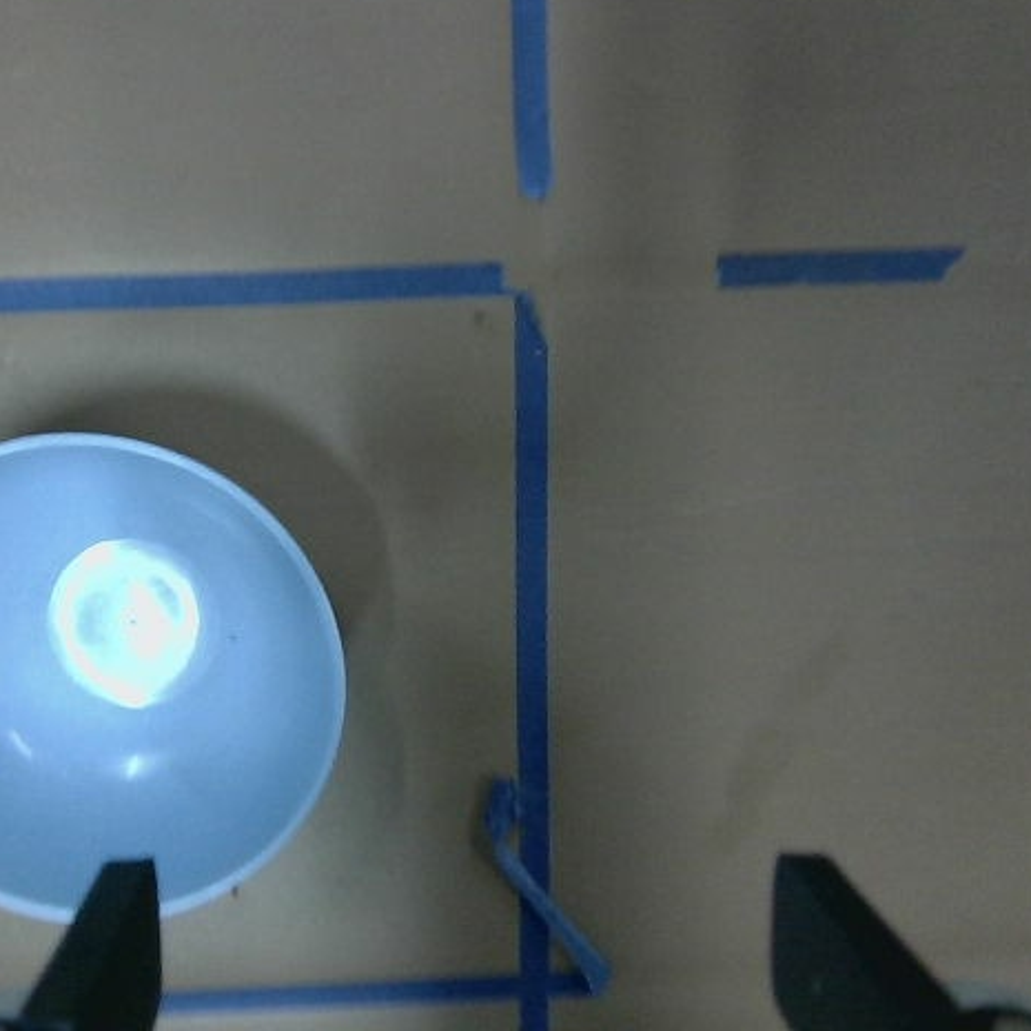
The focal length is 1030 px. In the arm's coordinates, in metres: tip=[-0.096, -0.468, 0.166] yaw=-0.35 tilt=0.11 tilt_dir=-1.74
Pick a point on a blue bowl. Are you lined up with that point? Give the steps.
Blue bowl: at (87, 670)
Spot straight below the gripper: (420, 571)
Offset right in the image ~ -0.107 m
Offset up in the image ~ -0.031 m
Image right, in the arm's axes = (cos(yaw), sin(yaw)) = (cos(-0.35), sin(-0.35)) = (0.939, -0.343)
Image up, in the arm's axes = (-sin(yaw), cos(yaw)) = (0.343, 0.939)
Move = offset right * image right + offset up * image up = -0.107 * (0.939, -0.343) + (-0.031) * (0.343, 0.939) = (-0.111, 0.008) m
Target = tip + move = (-0.096, -0.468) + (-0.111, 0.008) = (-0.207, -0.460) m
Length of the move = sqrt((-0.111)**2 + 0.008**2) = 0.111 m
Lined up (within 0.02 m)? 0.111 >= 0.02, so no
